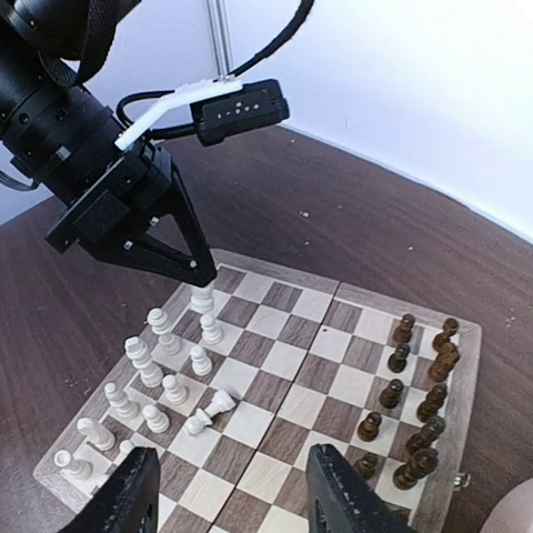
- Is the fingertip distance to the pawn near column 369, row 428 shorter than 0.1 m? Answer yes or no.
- no
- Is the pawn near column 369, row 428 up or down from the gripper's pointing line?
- Go down.
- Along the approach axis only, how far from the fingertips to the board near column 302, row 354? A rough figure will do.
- Around 18 cm to go.
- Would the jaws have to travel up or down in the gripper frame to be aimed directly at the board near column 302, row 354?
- It's down in the gripper's frame.
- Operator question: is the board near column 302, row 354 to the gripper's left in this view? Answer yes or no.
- no
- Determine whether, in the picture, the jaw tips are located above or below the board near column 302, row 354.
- In the picture, the jaw tips are below the board near column 302, row 354.
